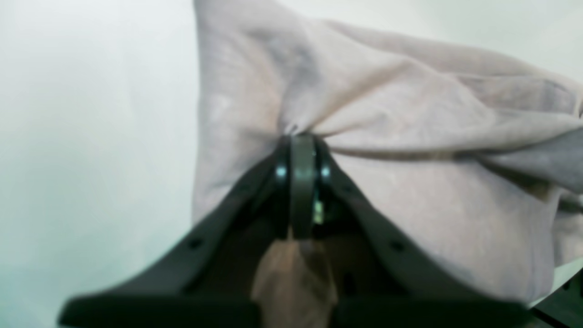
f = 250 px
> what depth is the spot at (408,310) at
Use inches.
1.6
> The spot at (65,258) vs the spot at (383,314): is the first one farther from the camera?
Yes.
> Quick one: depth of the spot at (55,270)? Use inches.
4.1
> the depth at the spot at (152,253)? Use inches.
4.7
